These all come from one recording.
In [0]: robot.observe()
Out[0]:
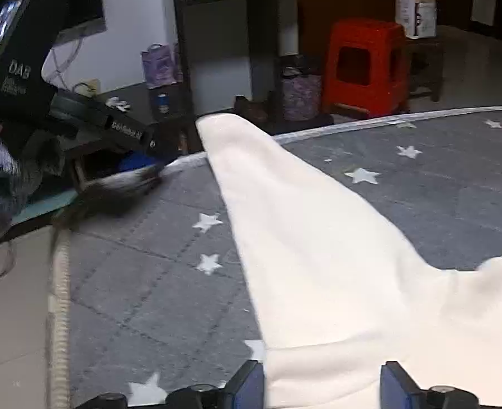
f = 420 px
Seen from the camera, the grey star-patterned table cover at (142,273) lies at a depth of 25 centimetres.
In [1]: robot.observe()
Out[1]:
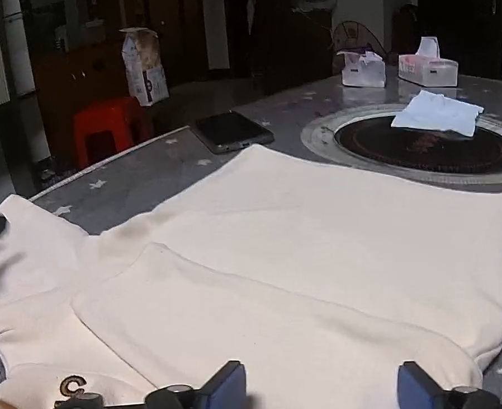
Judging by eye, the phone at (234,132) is 54 centimetres from the camera.
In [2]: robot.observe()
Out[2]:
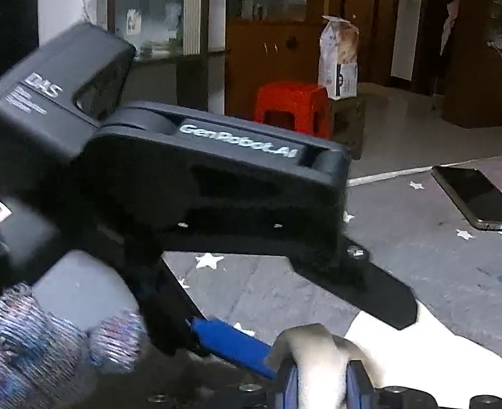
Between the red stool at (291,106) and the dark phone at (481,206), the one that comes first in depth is the dark phone.
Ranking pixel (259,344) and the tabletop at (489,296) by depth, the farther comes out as the tabletop at (489,296).
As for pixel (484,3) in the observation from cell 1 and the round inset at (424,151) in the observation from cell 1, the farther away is pixel (484,3) in the observation from cell 1.
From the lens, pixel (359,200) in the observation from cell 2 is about 46 centimetres away.
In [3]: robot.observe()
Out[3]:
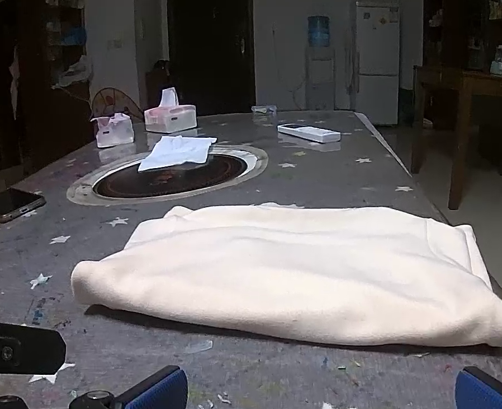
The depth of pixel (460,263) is 26 centimetres.
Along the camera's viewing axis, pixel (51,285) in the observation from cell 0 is 25 centimetres out.
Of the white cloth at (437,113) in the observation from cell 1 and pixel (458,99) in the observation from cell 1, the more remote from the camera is pixel (458,99) in the observation from cell 1.
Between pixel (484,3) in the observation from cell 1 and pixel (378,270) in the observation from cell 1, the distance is 492 centimetres.
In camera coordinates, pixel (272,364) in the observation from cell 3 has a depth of 22 centimetres.
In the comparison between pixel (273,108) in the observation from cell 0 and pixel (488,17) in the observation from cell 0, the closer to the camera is pixel (273,108) in the observation from cell 0.
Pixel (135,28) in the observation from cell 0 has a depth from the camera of 175 centimetres.
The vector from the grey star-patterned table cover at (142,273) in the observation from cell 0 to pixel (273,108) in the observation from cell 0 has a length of 171 centimetres.
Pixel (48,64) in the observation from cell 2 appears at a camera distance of 15 centimetres.
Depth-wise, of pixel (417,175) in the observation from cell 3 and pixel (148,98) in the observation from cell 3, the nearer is pixel (417,175) in the observation from cell 3.
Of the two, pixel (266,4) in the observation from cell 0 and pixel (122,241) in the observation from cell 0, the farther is pixel (266,4) in the observation from cell 0.
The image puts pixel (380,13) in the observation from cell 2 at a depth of 446 centimetres.
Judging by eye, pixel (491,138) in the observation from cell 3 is 300 centimetres from the camera.
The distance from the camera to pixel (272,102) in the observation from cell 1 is 72 centimetres.
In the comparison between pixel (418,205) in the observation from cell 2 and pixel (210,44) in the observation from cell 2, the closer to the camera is pixel (418,205) in the observation from cell 2.
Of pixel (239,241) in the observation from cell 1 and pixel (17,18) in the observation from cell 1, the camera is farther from pixel (17,18) in the observation from cell 1.
